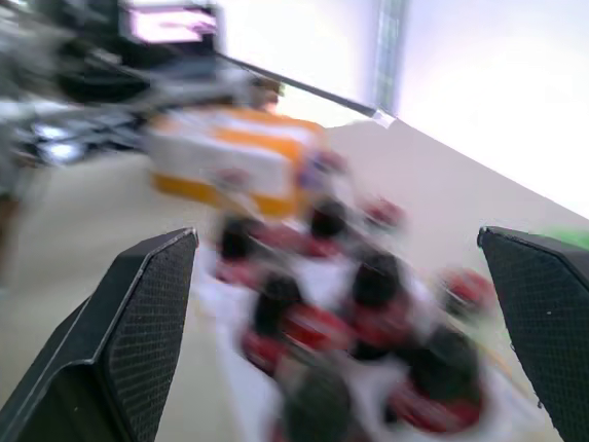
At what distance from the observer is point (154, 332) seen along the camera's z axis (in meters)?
0.073

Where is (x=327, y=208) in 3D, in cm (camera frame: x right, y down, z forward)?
(2.9, -1.2, 36.3)

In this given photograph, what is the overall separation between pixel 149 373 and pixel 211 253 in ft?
1.014

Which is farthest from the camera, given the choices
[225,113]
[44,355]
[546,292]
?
[225,113]

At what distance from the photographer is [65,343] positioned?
5.7cm

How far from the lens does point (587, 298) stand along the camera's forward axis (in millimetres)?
68

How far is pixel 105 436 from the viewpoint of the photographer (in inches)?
2.34

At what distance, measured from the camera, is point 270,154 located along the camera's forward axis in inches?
21.60

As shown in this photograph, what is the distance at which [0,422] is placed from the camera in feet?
0.164

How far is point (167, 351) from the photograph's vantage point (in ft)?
0.254

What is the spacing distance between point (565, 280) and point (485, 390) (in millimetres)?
199

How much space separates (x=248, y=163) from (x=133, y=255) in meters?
0.489

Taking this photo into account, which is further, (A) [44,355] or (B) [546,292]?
(B) [546,292]

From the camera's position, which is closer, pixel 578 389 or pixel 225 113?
pixel 578 389

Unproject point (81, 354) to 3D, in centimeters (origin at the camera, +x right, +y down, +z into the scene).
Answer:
(-3.0, 1.9, 5.5)

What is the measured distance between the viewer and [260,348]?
265mm

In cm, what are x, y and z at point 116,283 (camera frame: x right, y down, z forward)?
(-3.0, 1.1, 6.7)

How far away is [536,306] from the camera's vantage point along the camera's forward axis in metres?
0.081

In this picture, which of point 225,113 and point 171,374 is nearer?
point 171,374

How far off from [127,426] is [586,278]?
79 millimetres

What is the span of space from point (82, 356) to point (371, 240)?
0.785 ft

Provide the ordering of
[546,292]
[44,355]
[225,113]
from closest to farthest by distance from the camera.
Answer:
[44,355]
[546,292]
[225,113]

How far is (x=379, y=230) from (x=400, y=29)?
100.5 centimetres
